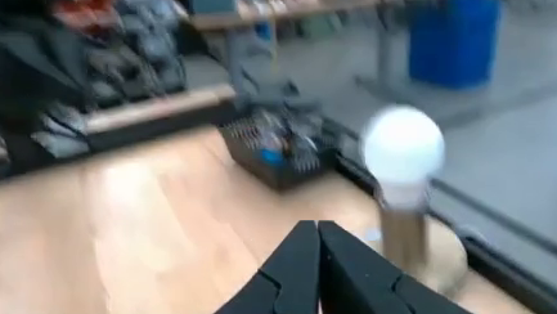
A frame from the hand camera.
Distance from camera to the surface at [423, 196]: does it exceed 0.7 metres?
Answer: No
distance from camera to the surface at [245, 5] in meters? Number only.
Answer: 2.37
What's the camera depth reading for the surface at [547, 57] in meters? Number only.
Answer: 3.64
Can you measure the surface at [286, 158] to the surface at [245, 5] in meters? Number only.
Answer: 2.02
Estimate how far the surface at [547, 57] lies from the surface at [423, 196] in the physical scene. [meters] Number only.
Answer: 4.10
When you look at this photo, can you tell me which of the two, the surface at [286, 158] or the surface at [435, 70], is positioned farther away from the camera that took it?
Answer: surface at [435, 70]
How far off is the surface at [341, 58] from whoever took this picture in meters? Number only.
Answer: 4.07
